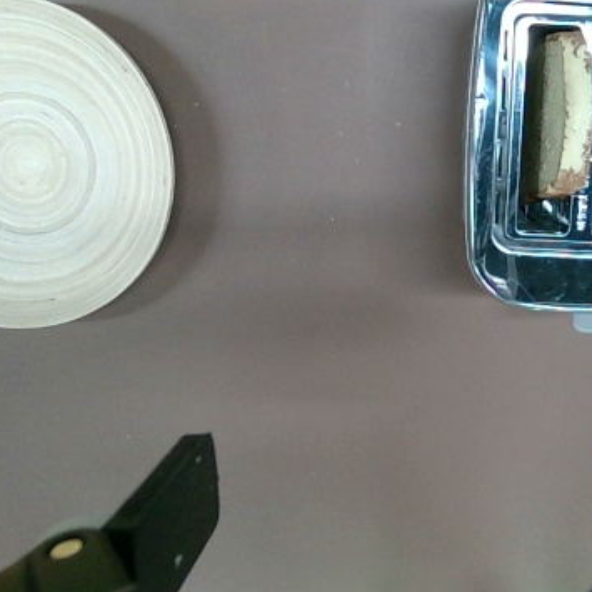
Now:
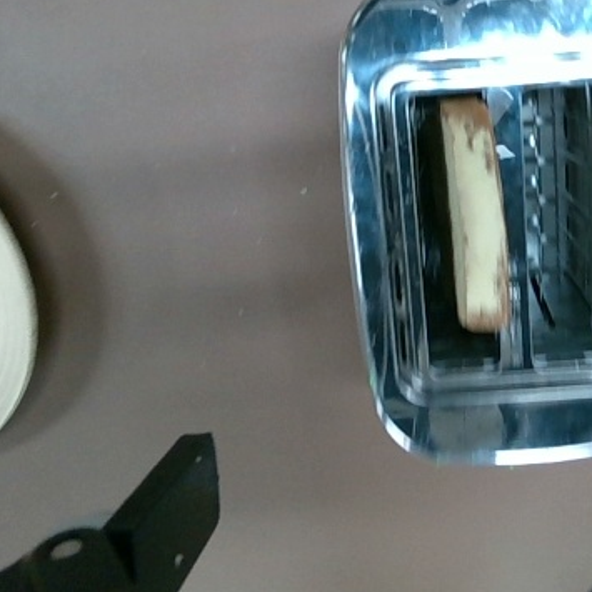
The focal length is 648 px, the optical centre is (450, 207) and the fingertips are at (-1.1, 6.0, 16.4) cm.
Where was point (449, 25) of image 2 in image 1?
out of view
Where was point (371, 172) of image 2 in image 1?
[494, 74]
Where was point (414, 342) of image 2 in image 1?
[507, 207]
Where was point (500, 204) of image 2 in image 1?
out of view
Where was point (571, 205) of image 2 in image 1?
out of view
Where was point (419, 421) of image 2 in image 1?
[502, 266]
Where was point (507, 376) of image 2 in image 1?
[572, 239]
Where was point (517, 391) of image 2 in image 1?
[579, 250]
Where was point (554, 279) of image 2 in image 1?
out of view
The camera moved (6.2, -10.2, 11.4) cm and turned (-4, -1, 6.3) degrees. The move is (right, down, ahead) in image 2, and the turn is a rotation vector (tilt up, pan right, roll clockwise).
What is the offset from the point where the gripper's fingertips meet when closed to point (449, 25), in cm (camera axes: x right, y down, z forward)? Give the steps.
Same point in image 1: out of view, so can't triangulate
Depth by eye ≈ 28.7 cm
Right of the camera = (x − centre x) × depth ÷ focal length = (449 − 450) × 28.7 ÷ 648 = 0.0 cm
Down from the camera = (y − centre y) × depth ÷ focal length = (25 − 207) × 28.7 ÷ 648 = -8.1 cm
From the fingertips = (right, down, depth) − fingertips = (0.0, -8.1, 28.7) − (-1.1, 6.0, 16.4) = (1.1, -14.1, 12.3) cm
Between the fingers? no
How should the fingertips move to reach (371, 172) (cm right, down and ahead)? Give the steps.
Same point in image 1: (494, 74)
Lens distortion: small
With the camera's turn undone = (494, 74) rotated by (4, 1, -6.3) degrees = (489, 21)
Disparity in y = 21 − 172 = -151 px
Pixels from centre = 21 − 207 = -186 px
Depth = (focal length × move down − pixels from centre × move ahead) ÷ disparity = (648 × (-10.2) − (-186) × 11.4) ÷ (-151) = (-6609.6 − (-2120.4)) ÷ (-151) = -4489.2 ÷ (-151) = 29.7 cm
Right of the camera = (x − centre x) × depth ÷ focal length = (371 − 450) × 29.7 ÷ 648 = -3.6 cm
Down from the camera = (y − centre y) × depth ÷ focal length = (172 − 207) × 29.7 ÷ 648 = -1.6 cm
From the fingertips = (right, down, depth) − fingertips = (-3.6, -1.6, 29.7) − (-1.1, 6.0, 16.4) = (-2.5, -7.6, 13.3) cm
Between the fingers? no
